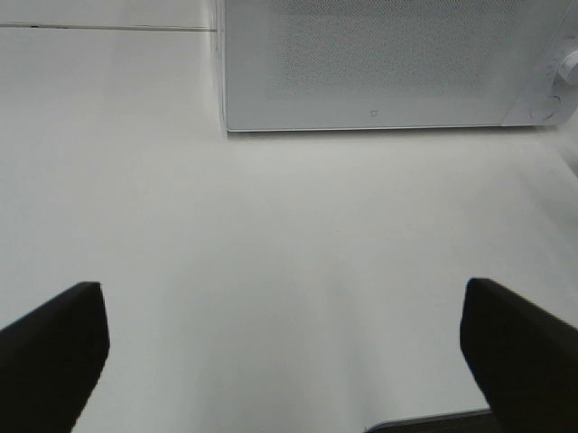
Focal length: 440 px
(1) Across and up/down, how far is the microwave at (379,63) from where the TCP is pointing in millimeters? Digits only. Positive means left and up.
Solution: [-101, +37]
(2) How far in front of the tool tip does the microwave at (379,63) sit along the tool axis, ignoring sideways offset in millimeters? Digits only.
Solution: 380
